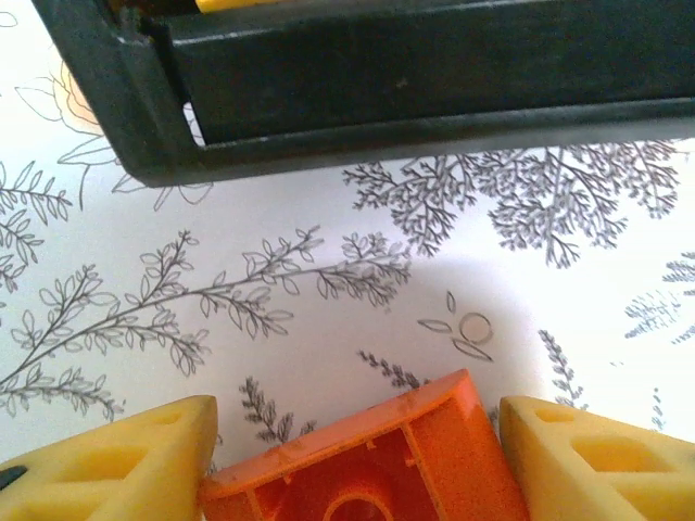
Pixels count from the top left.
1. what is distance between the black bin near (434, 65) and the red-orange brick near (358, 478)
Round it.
Roughly 3 inches in a straight line.
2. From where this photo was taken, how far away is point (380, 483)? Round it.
3 inches or so.
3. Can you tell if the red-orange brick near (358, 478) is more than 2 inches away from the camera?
yes
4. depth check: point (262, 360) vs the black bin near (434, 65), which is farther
Point (262, 360) is the more distant one.
